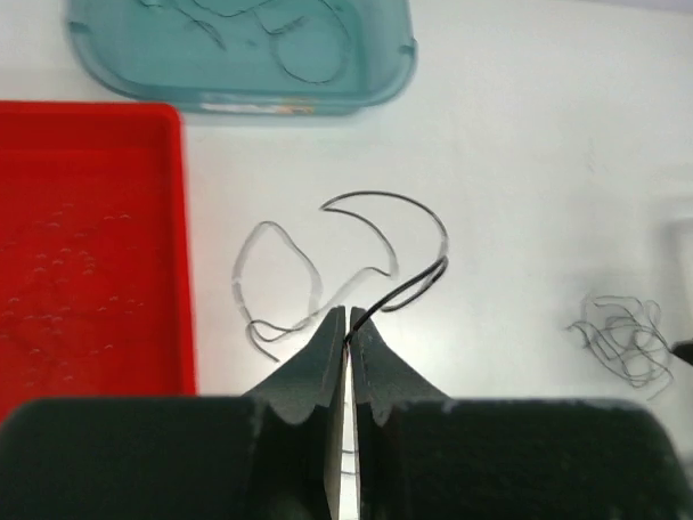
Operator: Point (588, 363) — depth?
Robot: Around 58.8 cm
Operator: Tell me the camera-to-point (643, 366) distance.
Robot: Around 60.7 cm
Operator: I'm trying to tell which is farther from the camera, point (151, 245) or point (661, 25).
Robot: Point (661, 25)
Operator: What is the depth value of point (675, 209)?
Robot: Around 67.8 cm
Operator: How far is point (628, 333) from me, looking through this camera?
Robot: Around 61.1 cm
